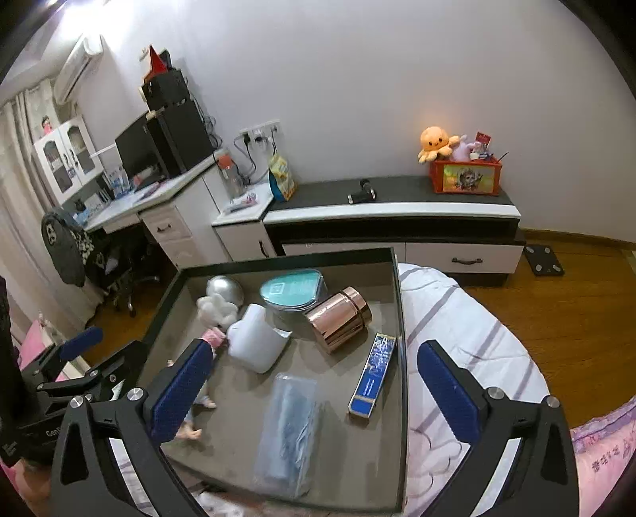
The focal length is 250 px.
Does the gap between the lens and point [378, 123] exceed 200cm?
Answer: no
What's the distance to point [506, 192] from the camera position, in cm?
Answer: approximately 98.8cm
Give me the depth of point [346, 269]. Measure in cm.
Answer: approximately 26.4cm
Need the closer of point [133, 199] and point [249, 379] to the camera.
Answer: point [249, 379]
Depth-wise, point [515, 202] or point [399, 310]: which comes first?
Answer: point [399, 310]
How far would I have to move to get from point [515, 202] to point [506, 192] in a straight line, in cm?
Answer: approximately 9.4cm
